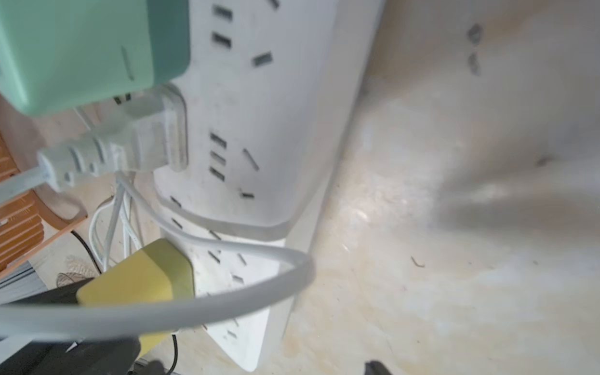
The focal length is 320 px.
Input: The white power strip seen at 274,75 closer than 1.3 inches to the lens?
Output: No.
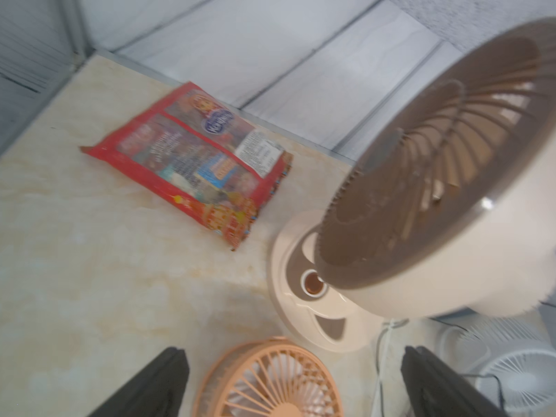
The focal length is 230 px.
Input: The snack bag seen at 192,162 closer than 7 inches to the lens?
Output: No.
